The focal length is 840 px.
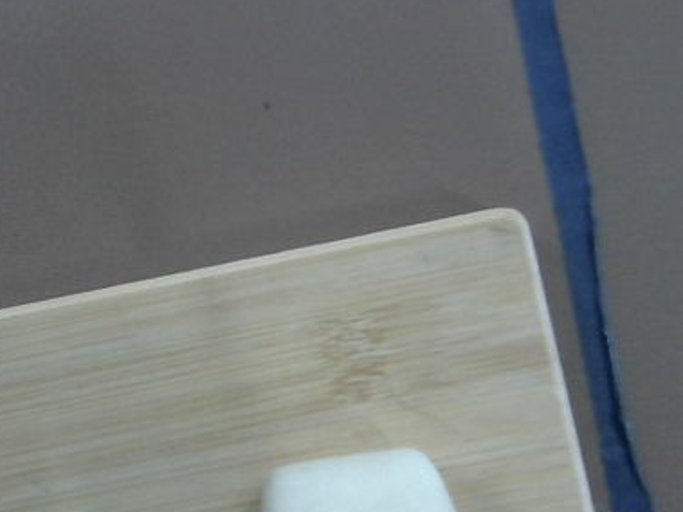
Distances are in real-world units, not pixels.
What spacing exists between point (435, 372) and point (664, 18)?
101 mm

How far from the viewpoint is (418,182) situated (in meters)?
0.200

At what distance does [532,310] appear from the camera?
0.189 metres

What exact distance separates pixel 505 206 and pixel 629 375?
1.91 inches

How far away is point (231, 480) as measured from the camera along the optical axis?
7.10 inches

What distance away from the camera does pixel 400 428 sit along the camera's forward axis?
0.605 ft

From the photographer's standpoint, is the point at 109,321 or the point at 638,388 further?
the point at 638,388

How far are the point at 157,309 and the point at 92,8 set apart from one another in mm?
75

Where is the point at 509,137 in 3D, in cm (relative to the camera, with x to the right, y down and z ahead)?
(3.9, -2.8, 20.3)

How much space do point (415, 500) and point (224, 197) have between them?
0.081 meters

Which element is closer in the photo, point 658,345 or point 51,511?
point 51,511

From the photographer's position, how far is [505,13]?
0.204 metres

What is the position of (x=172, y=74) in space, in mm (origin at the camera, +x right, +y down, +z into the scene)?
(-40, -43, 195)

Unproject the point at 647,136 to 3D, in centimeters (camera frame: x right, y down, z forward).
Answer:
(7.2, -2.8, 20.6)

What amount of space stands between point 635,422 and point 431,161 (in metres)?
0.076

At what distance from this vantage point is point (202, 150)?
196 mm

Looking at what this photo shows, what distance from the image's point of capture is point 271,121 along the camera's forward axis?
0.197m

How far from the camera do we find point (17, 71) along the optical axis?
7.55 inches

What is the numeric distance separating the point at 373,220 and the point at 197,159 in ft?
0.145

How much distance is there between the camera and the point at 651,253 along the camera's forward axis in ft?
0.674

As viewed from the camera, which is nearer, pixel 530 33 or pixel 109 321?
pixel 109 321
